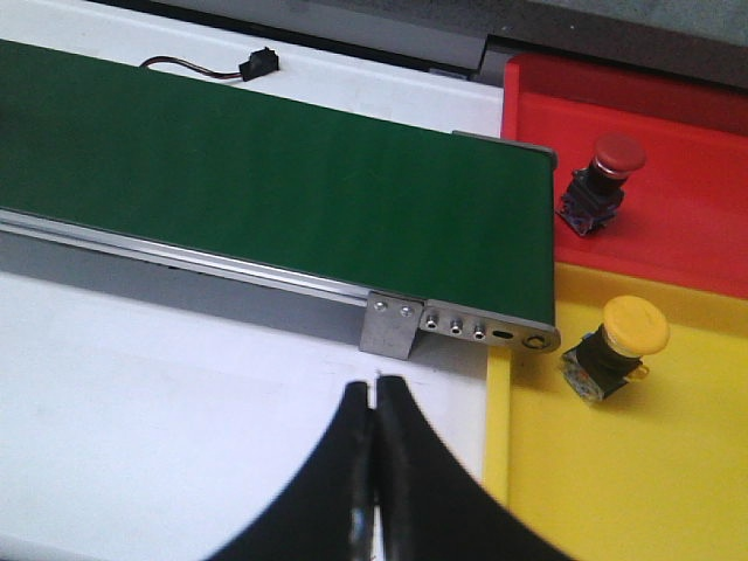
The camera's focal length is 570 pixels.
Which one's closer to the fingers, the red-capped button or the red tray at (679,230)? The red-capped button.
Suppose you drive the end effector forward by 90 mm. Would you still come up short of the yellow tray at (635,476)? Return a boolean. True
How much lateral travel brings the tool tip in line with the yellow tray at (635,476)? 156 mm to the right.
Relative to the claw's center line in the wrist camera, how far up or down is the yellow tray at (635,476)? 172 mm down.
